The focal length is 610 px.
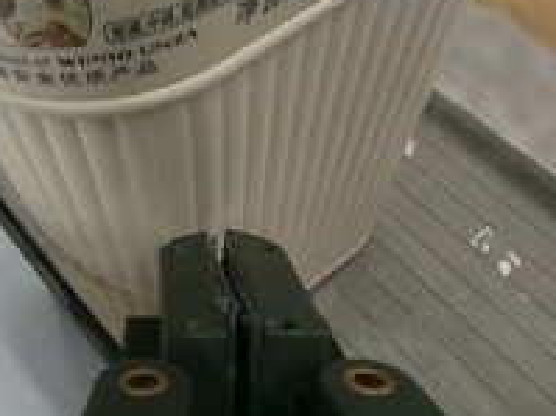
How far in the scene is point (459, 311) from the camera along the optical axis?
0.616 ft

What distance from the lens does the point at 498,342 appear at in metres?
0.18

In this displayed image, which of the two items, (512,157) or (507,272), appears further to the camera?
(512,157)

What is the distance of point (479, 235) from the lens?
20.2 cm

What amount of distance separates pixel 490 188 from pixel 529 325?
0.152 feet

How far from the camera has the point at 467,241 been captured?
0.20 meters

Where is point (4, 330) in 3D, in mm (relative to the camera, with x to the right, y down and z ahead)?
(-83, 38, 173)

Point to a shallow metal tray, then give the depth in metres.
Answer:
(537, 333), 0.187 metres

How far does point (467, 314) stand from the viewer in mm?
188

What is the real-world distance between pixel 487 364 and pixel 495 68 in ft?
0.31

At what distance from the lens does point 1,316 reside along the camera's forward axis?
0.17 m

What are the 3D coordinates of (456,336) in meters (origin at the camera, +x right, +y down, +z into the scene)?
(0.050, 0.037, 0.184)

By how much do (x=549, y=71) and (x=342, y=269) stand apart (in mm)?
83

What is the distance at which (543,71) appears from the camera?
7.83 inches

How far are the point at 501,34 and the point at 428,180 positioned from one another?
0.05 metres

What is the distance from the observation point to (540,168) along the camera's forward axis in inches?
8.49

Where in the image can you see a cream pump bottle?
(202, 82)
